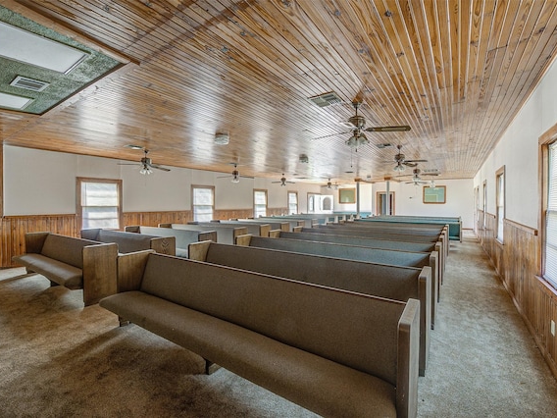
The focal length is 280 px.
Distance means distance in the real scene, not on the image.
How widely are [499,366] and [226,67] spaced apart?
3.35 meters

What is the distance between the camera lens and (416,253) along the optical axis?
9.09 feet

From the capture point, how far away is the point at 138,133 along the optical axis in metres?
4.73

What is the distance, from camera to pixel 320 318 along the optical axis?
1634mm

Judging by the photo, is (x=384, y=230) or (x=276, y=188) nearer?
(x=384, y=230)

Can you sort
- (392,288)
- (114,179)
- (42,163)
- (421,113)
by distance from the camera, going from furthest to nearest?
(114,179) > (42,163) > (421,113) > (392,288)

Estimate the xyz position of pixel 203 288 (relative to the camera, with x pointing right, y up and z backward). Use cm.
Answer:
(-60, -64, -227)

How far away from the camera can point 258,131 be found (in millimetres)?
4552

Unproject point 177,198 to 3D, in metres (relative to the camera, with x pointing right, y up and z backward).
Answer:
(-3.07, 0.32, -8.74)

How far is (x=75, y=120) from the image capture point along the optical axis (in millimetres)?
3970

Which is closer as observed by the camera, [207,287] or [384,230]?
[207,287]

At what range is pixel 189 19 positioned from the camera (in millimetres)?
1857

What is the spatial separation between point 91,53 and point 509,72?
3.62 metres

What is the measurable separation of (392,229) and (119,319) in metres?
4.40

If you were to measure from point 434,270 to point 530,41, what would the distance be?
189 centimetres

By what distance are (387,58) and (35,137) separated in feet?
19.1

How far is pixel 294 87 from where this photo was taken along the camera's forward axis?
287 centimetres

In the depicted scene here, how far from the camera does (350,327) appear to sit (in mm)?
1510

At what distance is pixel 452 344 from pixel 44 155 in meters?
7.81

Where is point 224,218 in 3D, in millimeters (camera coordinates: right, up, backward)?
(-1949, -335, -10210)

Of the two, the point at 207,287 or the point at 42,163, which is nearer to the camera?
the point at 207,287

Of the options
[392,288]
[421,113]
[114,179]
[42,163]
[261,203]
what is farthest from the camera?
[261,203]

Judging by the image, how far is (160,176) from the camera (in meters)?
8.25
